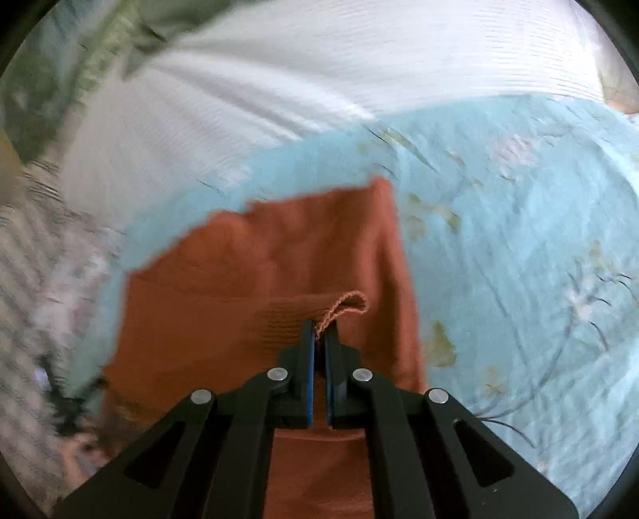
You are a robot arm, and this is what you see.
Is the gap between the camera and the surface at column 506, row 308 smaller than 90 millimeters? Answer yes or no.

No.

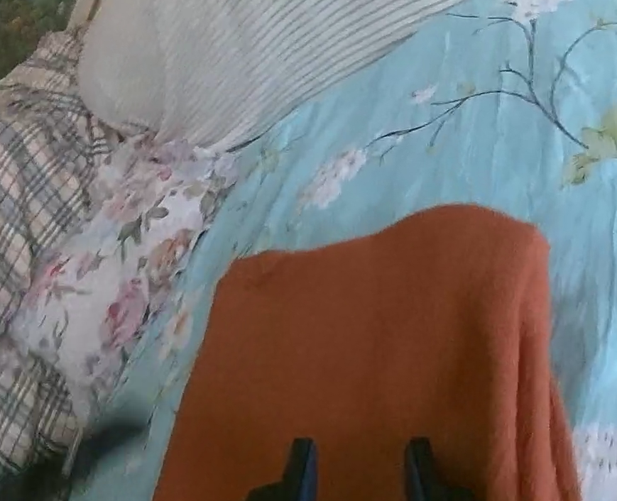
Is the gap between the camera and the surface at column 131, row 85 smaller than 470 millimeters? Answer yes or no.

No.

